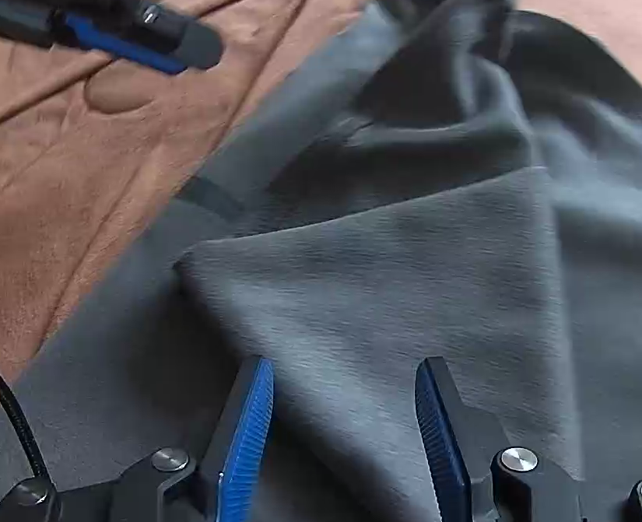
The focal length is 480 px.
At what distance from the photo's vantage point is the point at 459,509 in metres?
0.071

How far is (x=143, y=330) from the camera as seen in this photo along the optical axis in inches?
6.23

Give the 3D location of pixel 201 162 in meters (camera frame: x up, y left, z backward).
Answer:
(0.042, 0.051, -0.204)

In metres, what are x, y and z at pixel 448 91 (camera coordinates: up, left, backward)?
(0.066, -0.049, -0.181)

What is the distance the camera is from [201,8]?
24.5 cm

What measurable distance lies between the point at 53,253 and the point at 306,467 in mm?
132

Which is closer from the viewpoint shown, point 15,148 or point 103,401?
point 103,401

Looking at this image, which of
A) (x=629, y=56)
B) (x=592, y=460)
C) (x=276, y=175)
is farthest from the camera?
(x=629, y=56)

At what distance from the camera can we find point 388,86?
0.190 m

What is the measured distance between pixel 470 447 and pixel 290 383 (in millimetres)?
67

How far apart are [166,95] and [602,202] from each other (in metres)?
0.198

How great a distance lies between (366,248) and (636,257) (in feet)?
0.349

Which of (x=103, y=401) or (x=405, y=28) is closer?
(x=103, y=401)

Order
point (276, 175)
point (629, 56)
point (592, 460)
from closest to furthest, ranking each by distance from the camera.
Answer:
1. point (592, 460)
2. point (276, 175)
3. point (629, 56)

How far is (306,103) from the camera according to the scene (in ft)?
0.633

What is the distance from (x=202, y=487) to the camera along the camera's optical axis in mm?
72

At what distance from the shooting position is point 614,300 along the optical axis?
16.0 cm

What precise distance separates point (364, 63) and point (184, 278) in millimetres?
120

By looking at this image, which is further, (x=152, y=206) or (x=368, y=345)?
(x=152, y=206)

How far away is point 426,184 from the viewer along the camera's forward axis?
174mm

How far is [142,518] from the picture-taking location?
0.208 feet

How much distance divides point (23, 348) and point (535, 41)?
10.06 inches

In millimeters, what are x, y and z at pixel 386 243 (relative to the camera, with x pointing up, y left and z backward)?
(6, -21, -161)
